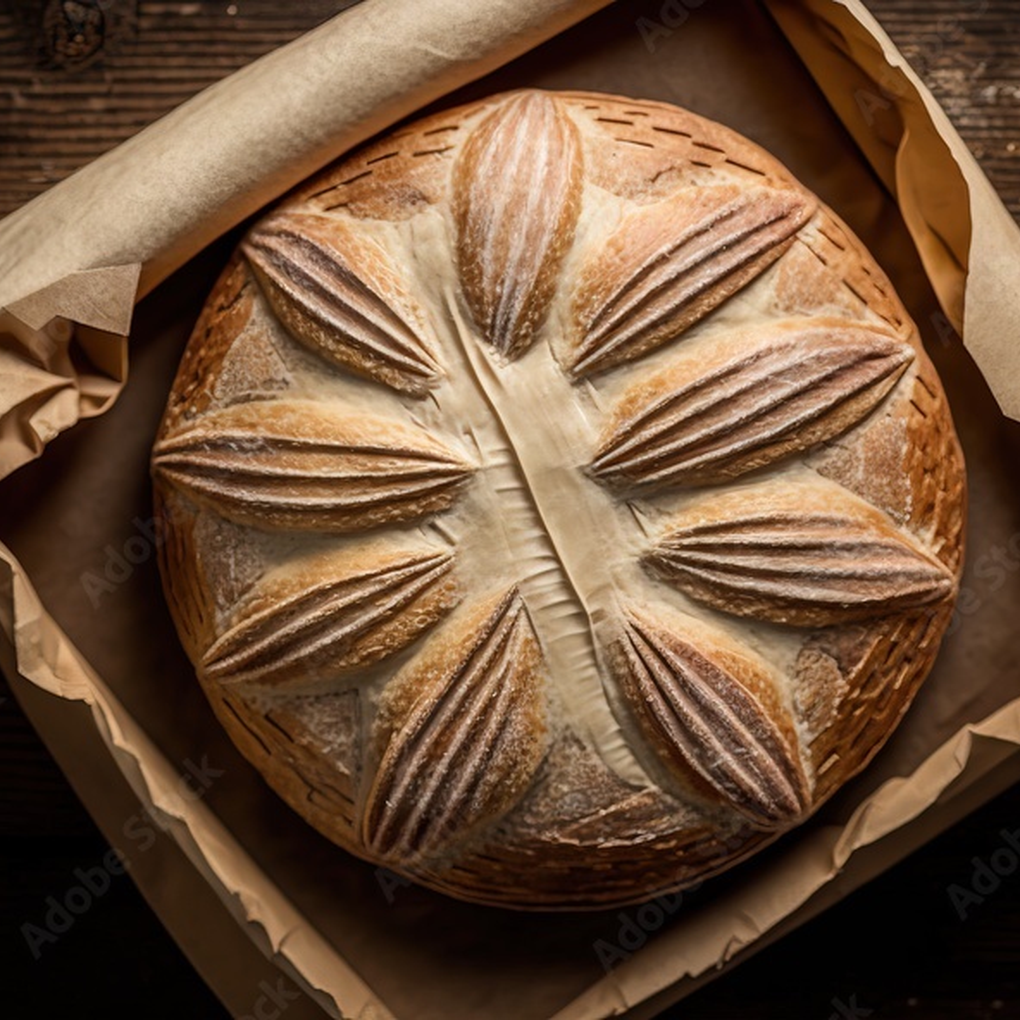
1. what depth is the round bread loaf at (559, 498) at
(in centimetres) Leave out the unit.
43.1
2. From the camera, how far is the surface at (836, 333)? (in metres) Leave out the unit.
0.441
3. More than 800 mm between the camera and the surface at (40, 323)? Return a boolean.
false
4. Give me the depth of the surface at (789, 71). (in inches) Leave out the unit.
19.7
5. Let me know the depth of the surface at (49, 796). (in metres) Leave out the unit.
0.517
